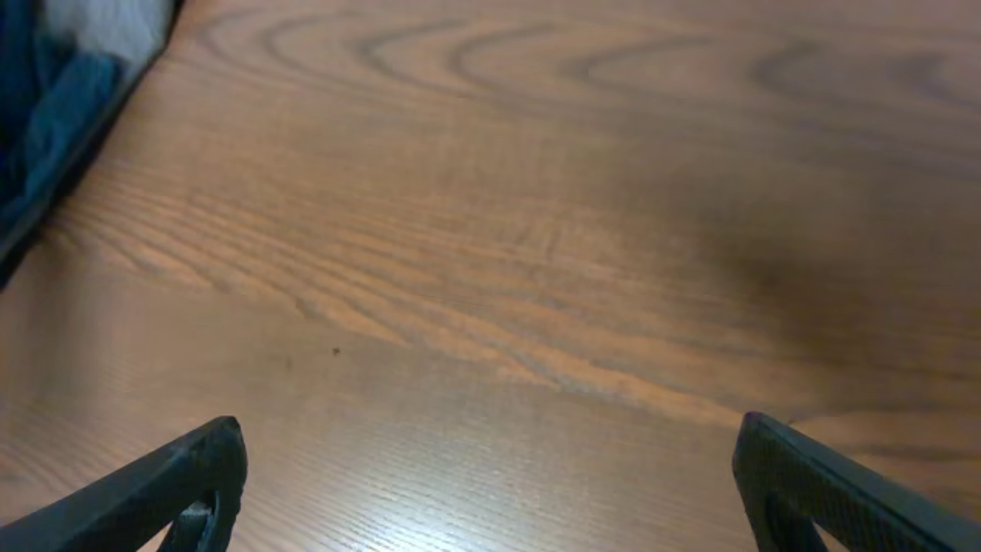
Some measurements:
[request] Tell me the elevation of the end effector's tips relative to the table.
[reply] 0.232 metres
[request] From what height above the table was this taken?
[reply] 0.330 metres
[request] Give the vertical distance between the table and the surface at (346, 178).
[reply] 0.000 metres
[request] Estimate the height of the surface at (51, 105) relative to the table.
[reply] 0.038 metres
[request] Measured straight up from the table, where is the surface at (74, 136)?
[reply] 0.027 metres
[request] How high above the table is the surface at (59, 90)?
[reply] 0.037 metres
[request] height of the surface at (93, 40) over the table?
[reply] 0.030 metres
